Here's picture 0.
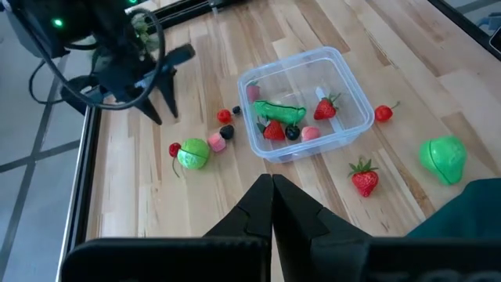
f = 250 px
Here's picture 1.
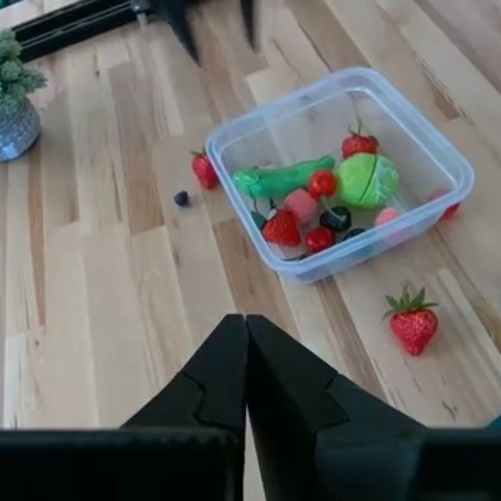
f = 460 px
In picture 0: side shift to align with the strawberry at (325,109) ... 102mm to the right
